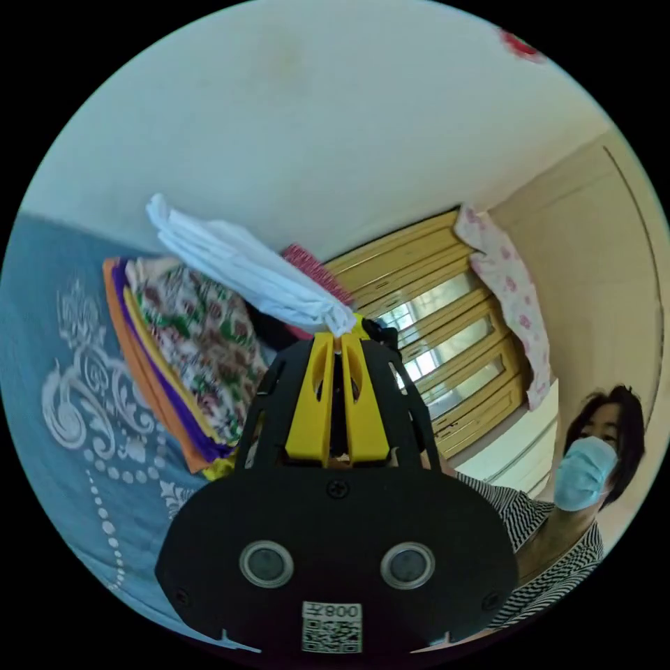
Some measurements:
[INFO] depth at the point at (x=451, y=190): 106.0cm
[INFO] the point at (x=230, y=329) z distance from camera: 56.7cm
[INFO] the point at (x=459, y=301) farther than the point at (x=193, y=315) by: 93.4cm
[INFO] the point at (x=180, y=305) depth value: 42.3cm
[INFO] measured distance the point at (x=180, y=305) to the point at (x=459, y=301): 172.1cm
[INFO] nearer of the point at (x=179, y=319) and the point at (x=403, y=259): the point at (x=179, y=319)
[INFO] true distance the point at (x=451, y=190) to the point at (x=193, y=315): 174.6cm
